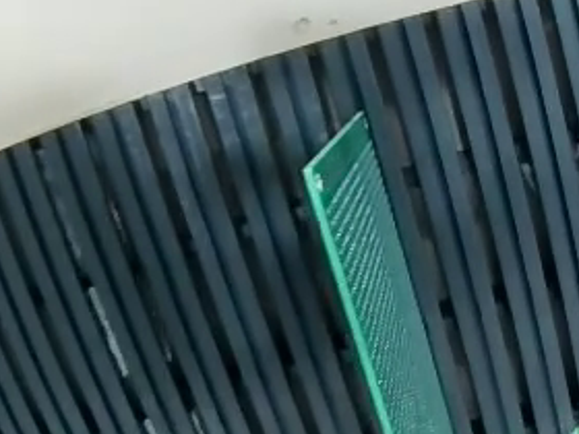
the spot at pixel 125,259 z distance from camera: 20 centimetres
distance from camera to the spot at pixel 67,5: 21 centimetres
the spot at pixel 315,81 depth (from camera): 19 centimetres
